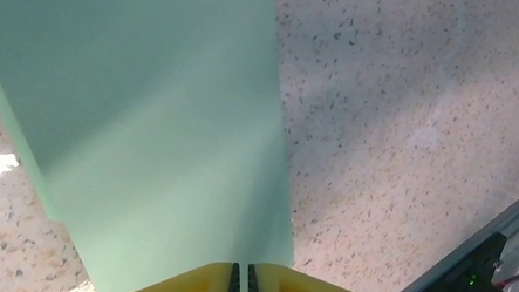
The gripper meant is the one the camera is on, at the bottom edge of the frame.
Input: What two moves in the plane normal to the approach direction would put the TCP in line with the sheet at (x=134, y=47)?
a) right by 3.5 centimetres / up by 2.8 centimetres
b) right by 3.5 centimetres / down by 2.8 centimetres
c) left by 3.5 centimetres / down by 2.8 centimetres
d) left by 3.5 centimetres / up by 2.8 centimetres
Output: d
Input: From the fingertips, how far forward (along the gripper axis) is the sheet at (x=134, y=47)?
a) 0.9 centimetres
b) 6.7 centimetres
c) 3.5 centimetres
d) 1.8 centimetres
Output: b
